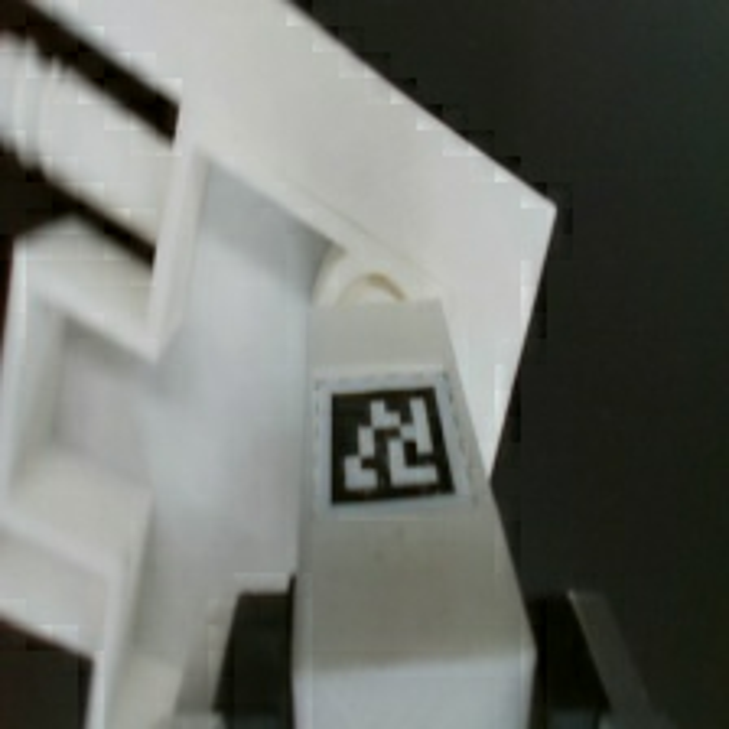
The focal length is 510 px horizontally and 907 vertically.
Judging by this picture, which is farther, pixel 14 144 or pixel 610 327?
pixel 610 327

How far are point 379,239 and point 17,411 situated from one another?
0.10 m

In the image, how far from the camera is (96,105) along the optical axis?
0.424ft

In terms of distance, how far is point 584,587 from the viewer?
7.06 inches

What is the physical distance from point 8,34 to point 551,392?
17.0 cm

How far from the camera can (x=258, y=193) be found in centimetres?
15.0

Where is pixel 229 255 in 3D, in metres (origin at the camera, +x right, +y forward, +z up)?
(-0.041, 0.151, 0.017)

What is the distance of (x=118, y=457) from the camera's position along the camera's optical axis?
157 mm

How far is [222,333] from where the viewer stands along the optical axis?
0.507ft

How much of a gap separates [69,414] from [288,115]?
0.09m

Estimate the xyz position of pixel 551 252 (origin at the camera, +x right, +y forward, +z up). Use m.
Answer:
(0.057, 0.162, 0.019)

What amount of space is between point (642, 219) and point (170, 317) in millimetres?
142

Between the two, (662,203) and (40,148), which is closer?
(40,148)

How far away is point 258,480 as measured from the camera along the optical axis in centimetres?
16.2

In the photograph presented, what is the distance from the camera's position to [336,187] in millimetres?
125

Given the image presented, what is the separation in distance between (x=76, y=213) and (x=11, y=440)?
0.132 feet

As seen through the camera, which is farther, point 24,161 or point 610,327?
point 610,327

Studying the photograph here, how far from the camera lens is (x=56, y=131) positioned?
128 millimetres

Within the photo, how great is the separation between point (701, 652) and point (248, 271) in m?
0.18

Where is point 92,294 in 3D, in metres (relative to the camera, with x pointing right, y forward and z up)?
(-0.068, 0.127, 0.009)

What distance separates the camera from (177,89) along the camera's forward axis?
0.12 metres
